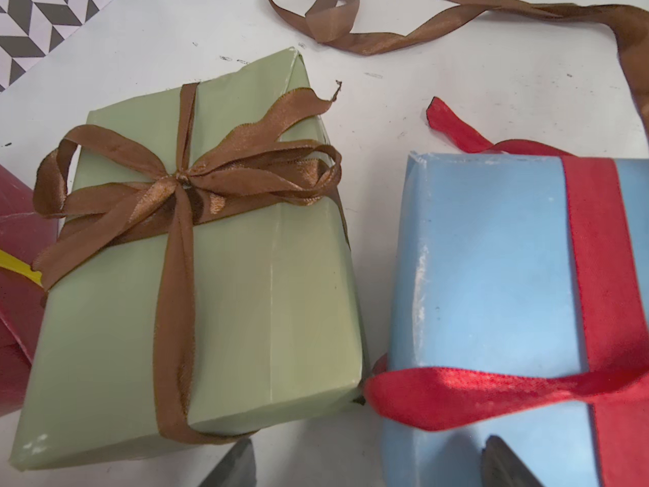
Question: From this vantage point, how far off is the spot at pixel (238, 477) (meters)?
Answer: ~0.079m

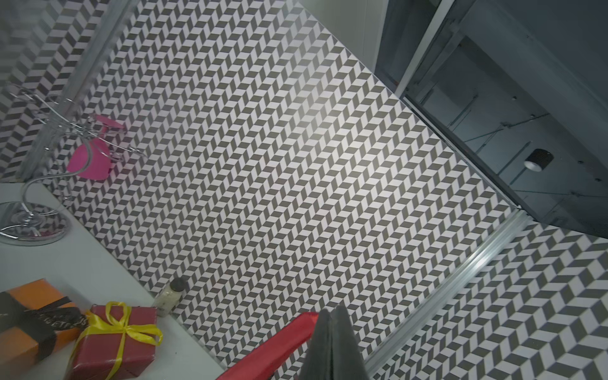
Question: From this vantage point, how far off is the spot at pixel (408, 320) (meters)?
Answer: ~0.617m

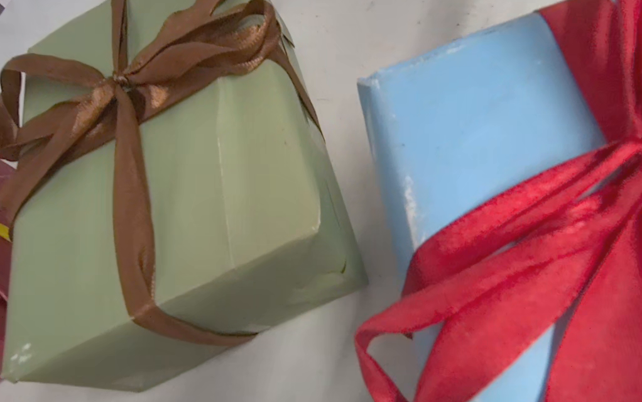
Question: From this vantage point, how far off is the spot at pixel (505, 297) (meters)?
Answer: ~0.100m

